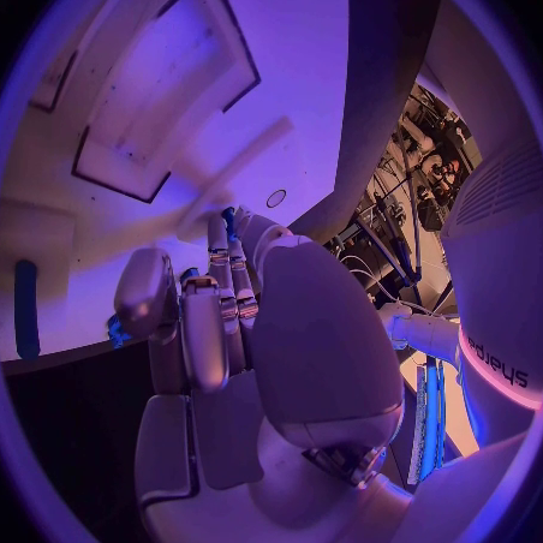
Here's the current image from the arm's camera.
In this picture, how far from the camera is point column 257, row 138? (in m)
Roughly 0.090 m.
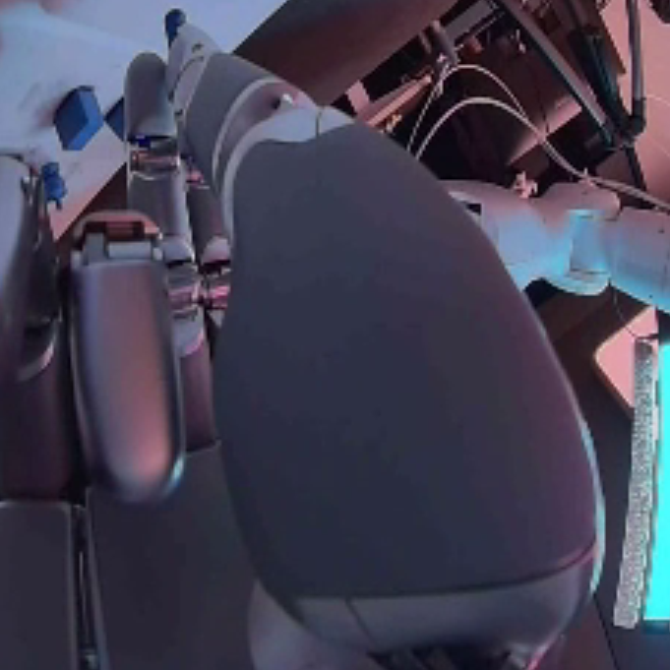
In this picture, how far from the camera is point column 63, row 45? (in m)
Roughly 0.117 m.
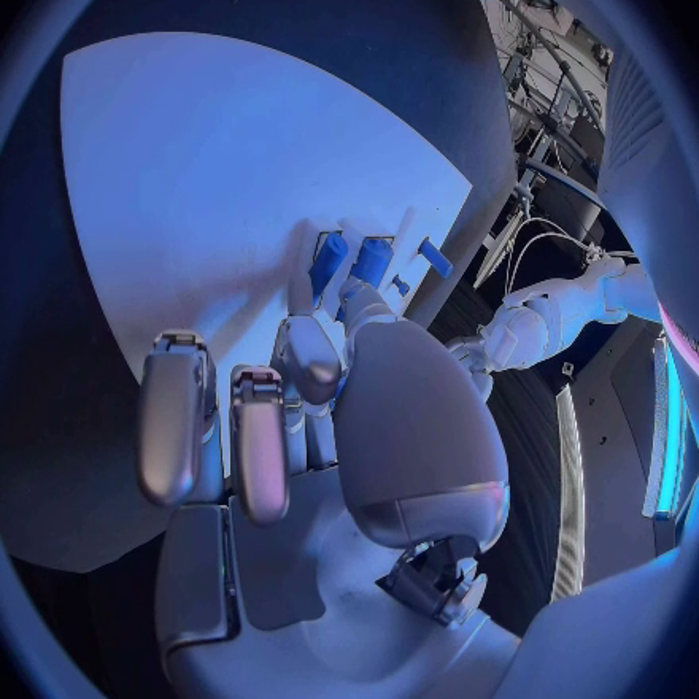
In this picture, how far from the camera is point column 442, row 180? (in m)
Roughly 0.189 m.
